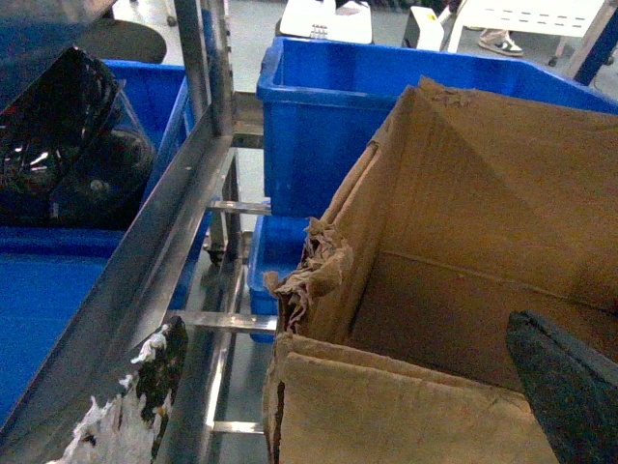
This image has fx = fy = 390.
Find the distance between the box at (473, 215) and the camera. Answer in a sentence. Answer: The box at (473, 215) has a depth from the camera of 41.2 centimeters.
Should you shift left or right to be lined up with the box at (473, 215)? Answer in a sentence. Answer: The box at (473, 215) is positioned to the gripper's right.
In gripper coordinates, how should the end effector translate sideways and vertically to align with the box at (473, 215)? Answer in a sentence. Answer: To line the gripper up with the box at (473, 215) in its own frame, it should move 15.5 centimeters to the right and 11.6 centimeters down.
